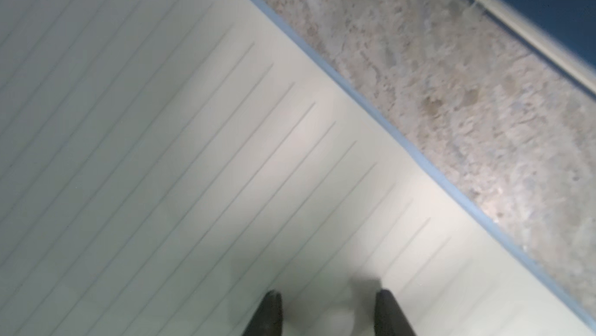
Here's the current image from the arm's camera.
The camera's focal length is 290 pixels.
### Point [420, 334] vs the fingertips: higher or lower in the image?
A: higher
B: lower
B: lower

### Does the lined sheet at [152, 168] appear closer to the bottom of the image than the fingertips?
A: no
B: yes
A: no

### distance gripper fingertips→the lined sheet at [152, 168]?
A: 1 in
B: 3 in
B: 3 in

